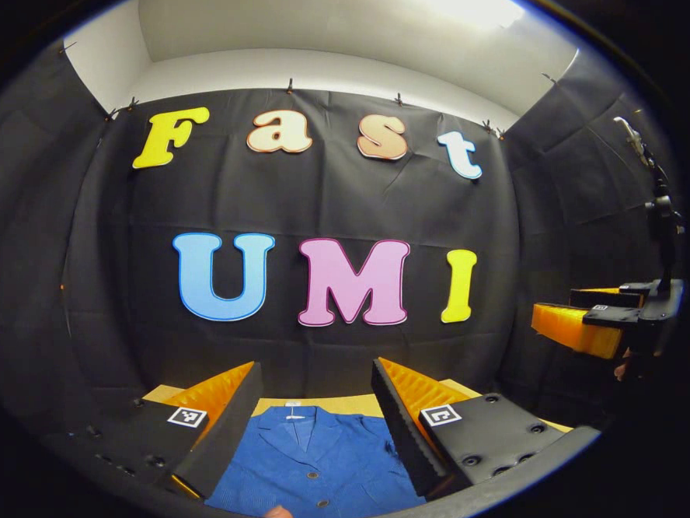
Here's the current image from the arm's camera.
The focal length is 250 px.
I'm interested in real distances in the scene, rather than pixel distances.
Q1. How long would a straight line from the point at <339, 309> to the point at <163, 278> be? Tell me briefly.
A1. Around 62.1 cm, point to point.

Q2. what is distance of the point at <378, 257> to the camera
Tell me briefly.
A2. Roughly 80.4 cm from the viewpoint.

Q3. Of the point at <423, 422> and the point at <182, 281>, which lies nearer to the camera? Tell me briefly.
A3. It looks like the point at <423, 422> is nearer.

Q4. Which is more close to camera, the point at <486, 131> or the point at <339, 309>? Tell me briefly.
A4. Looks like the point at <339, 309>.

